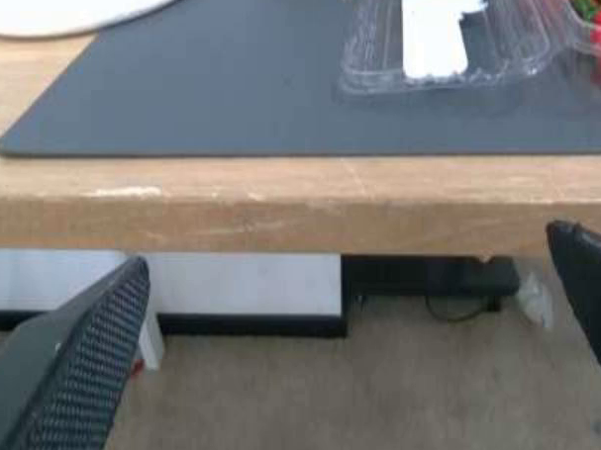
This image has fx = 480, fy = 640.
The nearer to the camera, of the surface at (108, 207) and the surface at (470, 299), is the surface at (108, 207).
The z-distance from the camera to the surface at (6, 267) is 43.6 in.
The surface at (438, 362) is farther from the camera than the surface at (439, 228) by 34.3 in.
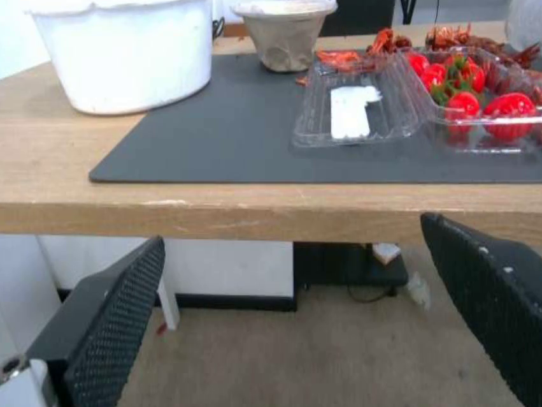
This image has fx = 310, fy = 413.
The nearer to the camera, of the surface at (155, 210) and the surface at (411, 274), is the surface at (155, 210).
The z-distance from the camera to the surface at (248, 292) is 44.3 in.
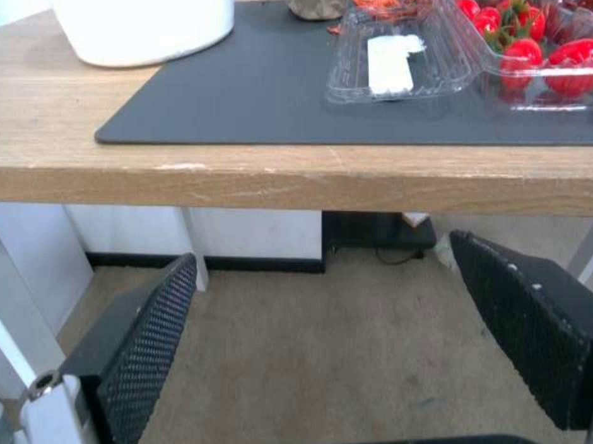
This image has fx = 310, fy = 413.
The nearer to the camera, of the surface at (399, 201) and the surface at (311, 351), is the surface at (399, 201).
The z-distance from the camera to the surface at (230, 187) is 7.6 in.
